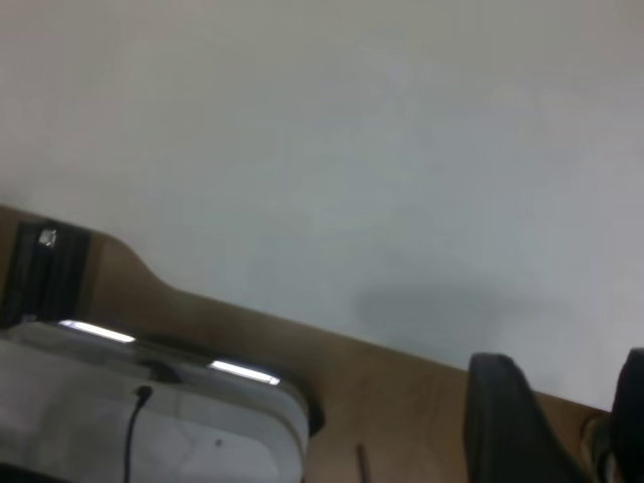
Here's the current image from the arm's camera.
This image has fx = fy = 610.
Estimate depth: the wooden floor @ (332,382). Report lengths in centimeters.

about 44.3 centimeters

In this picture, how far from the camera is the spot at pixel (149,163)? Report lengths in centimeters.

about 44.4 centimeters

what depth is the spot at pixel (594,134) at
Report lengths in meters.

about 0.434 meters

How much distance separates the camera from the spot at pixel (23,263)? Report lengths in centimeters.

about 44.7 centimeters

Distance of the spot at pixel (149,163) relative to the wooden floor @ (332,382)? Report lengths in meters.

about 0.207 meters

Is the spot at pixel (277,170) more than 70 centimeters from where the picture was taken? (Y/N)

N

